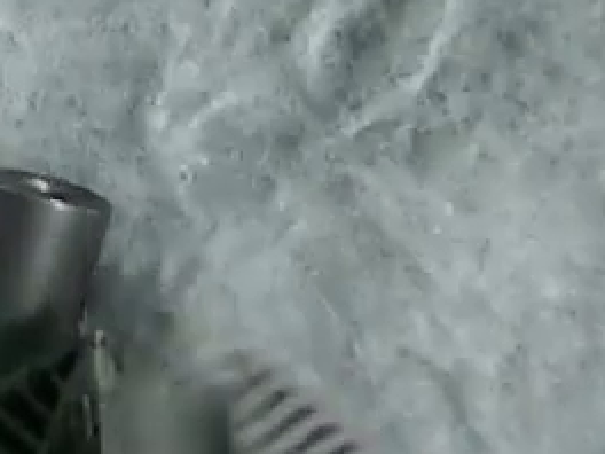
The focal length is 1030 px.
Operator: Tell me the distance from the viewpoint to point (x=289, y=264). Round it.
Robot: Roughly 5 inches.
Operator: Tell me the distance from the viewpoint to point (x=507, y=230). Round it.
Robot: Roughly 5 inches.
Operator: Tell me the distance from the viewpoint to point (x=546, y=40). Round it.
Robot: Roughly 5 inches.
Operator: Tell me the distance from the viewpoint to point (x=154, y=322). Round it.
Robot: Roughly 5 inches.
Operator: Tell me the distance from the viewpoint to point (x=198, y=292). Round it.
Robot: Roughly 5 inches.
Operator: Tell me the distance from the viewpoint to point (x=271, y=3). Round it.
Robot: Roughly 5 inches.
